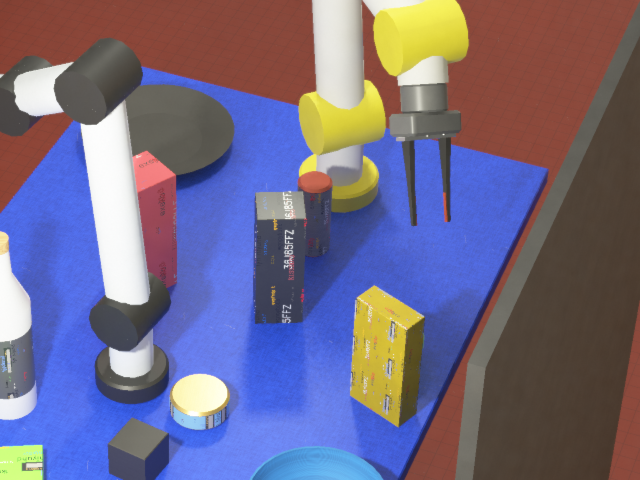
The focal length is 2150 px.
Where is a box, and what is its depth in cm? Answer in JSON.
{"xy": [386, 355], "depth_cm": 297.5}
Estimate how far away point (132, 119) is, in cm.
356.2
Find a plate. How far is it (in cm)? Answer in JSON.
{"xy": [178, 126], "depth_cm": 355.2}
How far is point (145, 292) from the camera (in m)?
2.966
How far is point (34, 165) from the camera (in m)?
4.991
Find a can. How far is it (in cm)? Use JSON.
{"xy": [199, 402], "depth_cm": 301.2}
